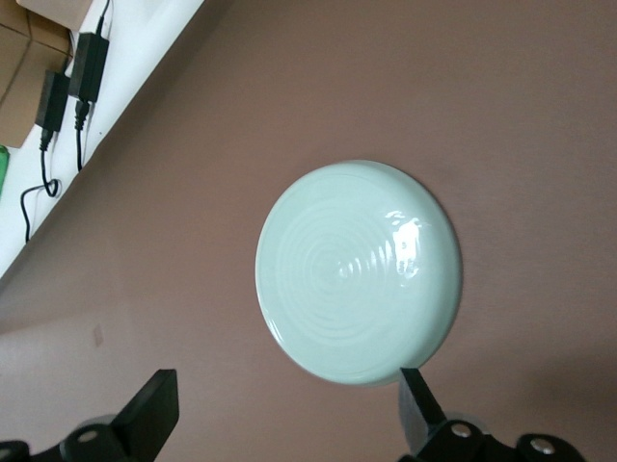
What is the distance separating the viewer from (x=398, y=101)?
0.295m

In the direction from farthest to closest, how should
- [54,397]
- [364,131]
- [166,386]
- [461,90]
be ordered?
[54,397]
[364,131]
[461,90]
[166,386]

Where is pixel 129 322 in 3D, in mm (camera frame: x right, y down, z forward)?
(-243, 117, 496)

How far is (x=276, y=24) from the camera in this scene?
0.380 metres

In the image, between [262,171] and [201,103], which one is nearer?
[262,171]

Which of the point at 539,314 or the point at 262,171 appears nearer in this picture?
the point at 539,314

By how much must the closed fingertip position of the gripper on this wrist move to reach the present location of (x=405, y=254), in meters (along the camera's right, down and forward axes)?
(0.075, -0.049, 0.095)

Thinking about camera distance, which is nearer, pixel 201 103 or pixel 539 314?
pixel 539 314

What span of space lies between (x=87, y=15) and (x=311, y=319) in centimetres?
70.9

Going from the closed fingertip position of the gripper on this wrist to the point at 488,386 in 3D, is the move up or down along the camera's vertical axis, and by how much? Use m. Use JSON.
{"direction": "down", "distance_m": 0.037}

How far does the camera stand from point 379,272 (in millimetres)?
270

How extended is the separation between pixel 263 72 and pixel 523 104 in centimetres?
25.0

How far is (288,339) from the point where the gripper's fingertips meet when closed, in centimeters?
15.4

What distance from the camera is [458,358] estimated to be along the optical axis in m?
0.254

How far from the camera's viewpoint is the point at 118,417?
11.6 centimetres

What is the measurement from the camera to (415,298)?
0.837ft

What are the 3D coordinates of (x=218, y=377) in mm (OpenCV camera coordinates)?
(-97, 149, 389)

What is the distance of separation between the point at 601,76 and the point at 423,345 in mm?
198

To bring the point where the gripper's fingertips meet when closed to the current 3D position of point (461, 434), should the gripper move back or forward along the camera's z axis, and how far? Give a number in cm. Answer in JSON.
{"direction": "back", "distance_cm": 6.3}

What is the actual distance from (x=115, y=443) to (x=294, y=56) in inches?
13.82

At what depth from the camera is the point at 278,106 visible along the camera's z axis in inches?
14.54

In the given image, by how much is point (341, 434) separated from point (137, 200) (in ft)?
1.295

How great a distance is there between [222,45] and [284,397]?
0.386 m

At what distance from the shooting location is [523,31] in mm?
246

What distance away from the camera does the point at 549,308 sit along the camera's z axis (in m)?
0.226

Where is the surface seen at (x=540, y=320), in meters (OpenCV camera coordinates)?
(0.141, 0.053, 0.228)

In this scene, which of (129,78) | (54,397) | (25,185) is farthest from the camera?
(25,185)
